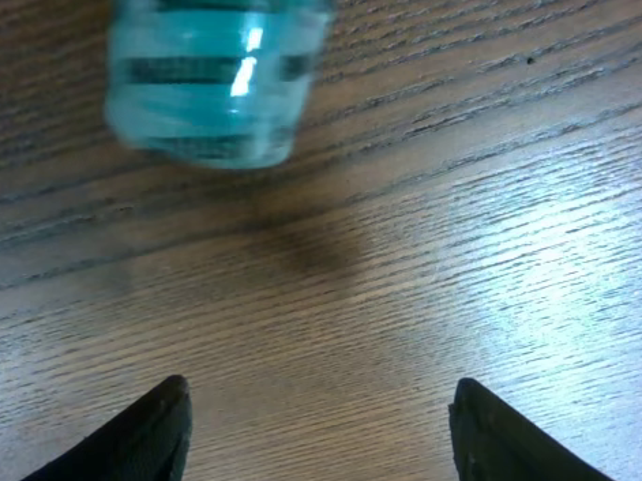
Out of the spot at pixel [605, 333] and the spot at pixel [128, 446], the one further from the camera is the spot at pixel [605, 333].
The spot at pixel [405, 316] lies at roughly 12 cm from the camera.
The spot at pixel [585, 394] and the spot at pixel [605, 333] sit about 2 cm from each other.
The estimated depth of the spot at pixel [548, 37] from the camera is 9 cm.
